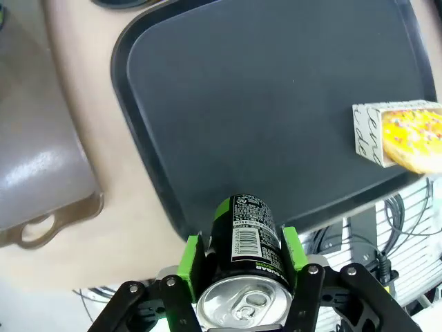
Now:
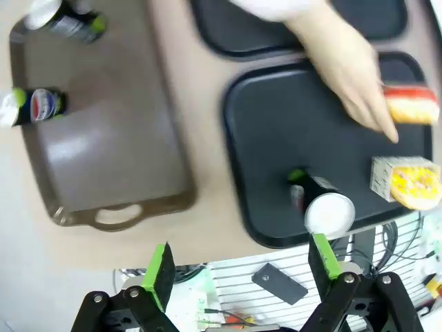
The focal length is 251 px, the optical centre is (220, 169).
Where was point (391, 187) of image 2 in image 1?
[383, 142]
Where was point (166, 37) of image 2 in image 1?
[52, 10]
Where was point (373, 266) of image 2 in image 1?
[379, 251]
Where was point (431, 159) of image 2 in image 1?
[435, 100]
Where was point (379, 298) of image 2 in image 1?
on the gripper
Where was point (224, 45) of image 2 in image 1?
out of view
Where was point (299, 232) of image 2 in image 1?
hidden
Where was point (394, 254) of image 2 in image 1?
[402, 232]
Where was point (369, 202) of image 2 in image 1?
[357, 173]
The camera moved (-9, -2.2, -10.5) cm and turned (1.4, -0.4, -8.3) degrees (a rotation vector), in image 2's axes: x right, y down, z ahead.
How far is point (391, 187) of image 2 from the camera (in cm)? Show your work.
Same point in image 1: (383, 142)
Lens distortion: too large to triangulate
Depth by eye ~ 29.4 cm
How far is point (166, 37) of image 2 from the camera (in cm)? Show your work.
Same point in image 1: (52, 10)
Lens distortion: too large to triangulate
Depth by eye ~ 30.8 cm
